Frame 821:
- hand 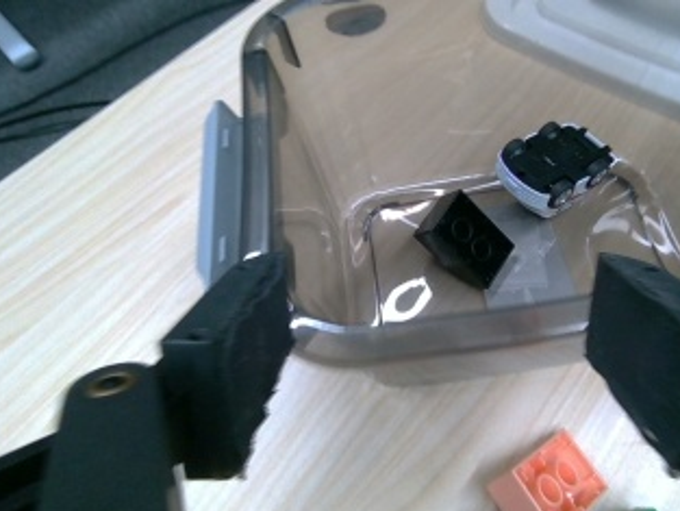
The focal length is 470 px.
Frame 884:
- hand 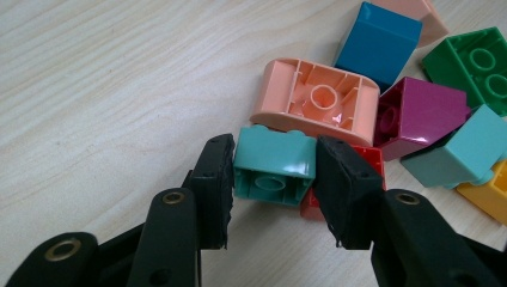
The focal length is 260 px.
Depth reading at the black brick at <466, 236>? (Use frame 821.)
10.2 inches
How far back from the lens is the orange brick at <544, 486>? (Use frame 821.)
7.9 inches
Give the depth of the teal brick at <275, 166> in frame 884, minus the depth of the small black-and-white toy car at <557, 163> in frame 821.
-6.7 inches
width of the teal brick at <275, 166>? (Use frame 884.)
1.0 inches
